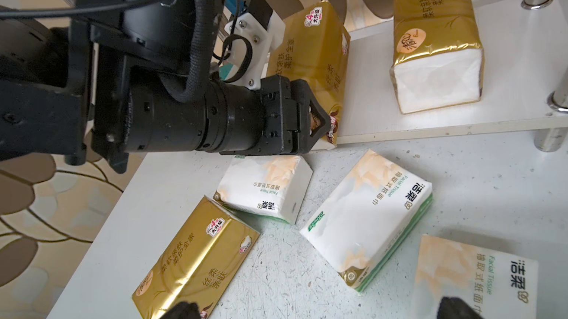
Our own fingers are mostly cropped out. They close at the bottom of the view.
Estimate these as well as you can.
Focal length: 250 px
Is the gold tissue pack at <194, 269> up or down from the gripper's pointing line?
Shift down.
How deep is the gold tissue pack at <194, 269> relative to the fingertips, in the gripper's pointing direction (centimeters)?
17.4 cm.
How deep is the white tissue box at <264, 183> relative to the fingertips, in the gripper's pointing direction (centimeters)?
26.1 cm.
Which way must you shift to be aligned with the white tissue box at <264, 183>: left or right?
The white tissue box at <264, 183>? left.
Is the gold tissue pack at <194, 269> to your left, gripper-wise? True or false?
True
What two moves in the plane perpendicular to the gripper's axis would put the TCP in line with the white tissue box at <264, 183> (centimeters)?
Go 7.4 cm to the left and 8.7 cm down.
